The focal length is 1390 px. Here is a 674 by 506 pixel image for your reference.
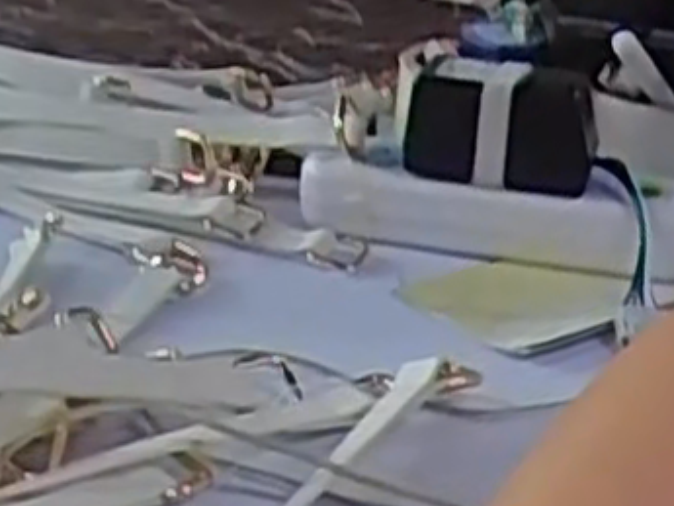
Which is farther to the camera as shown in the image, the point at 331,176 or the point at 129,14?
the point at 129,14

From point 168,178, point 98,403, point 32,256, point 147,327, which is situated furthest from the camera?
point 168,178

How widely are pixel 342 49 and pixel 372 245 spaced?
1.169 feet

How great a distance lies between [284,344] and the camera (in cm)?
48.0

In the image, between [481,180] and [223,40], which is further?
[223,40]

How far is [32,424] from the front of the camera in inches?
14.80

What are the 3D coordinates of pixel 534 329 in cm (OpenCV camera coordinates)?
(7.1, 2.8, 50.1)

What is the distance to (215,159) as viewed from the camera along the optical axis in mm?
611

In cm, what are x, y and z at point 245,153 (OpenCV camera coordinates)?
(-4.0, -4.4, 61.6)

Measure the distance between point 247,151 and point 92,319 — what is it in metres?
0.163

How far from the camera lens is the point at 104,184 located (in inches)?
23.63

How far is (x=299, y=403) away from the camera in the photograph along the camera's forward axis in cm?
43.9

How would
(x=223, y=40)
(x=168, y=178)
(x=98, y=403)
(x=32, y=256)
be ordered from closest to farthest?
(x=98, y=403)
(x=32, y=256)
(x=168, y=178)
(x=223, y=40)

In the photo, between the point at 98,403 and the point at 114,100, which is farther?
the point at 114,100

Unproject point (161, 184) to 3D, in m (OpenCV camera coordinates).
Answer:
(-0.074, -0.029, 0.597)

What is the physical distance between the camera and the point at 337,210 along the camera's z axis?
1.852ft

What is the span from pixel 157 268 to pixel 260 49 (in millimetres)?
352

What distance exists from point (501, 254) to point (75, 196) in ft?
0.607

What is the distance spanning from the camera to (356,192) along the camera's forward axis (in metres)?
0.565

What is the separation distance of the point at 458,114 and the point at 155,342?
0.149 m

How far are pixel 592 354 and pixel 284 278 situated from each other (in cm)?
12.4

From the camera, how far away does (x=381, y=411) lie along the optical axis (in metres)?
0.435

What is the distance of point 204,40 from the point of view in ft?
2.964
